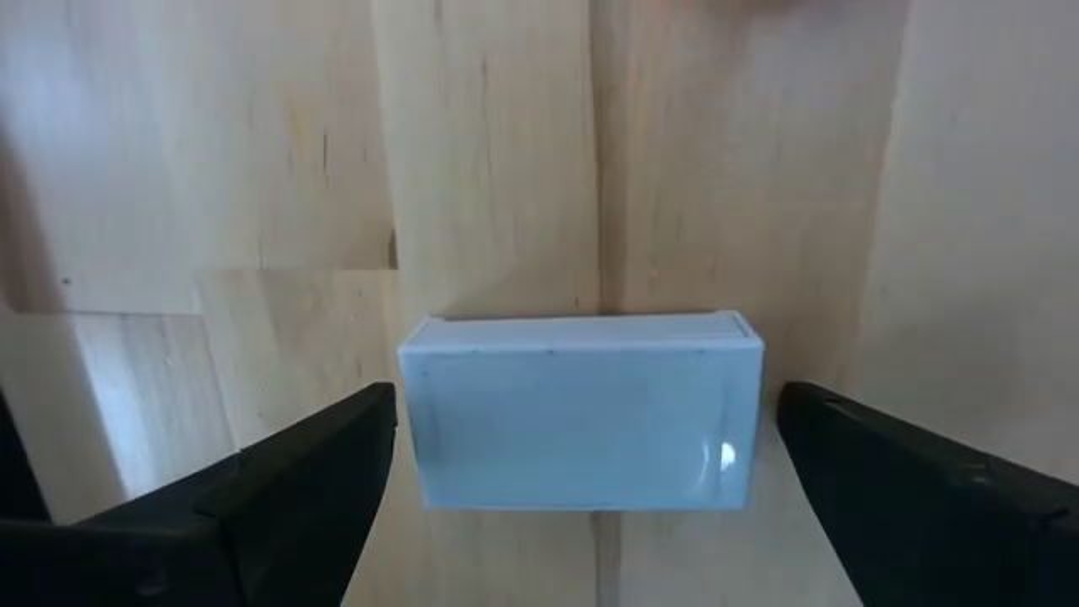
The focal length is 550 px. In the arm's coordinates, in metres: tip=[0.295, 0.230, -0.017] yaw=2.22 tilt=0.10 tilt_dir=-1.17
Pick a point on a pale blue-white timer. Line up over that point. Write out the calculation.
Pale blue-white timer: pixel (582, 410)
Spot straight below the gripper: (594, 403)
Error right in the image ~ -0.003 m
Error up in the image ~ 0.008 m
Image right, in the arm's axes = (cos(yaw), sin(yaw)) = (cos(2.22), sin(2.22)) = (-0.605, 0.797)
Image up, in the arm's axes = (-sin(yaw), cos(yaw)) = (-0.797, -0.605)
Move = error right * image right + error up * image up = -0.003 * (-0.605, 0.797) + 0.008 * (-0.797, -0.605) = (-0.005, -0.007) m
New position = tip + move = (0.295, 0.230) + (-0.005, -0.007) = (0.290, 0.223) m
Length of the move = sqrt((-0.005)**2 + (-0.007)**2) = 0.009 m
Lined up already (within 0.02 m)? 0.009 < 0.02, so yes
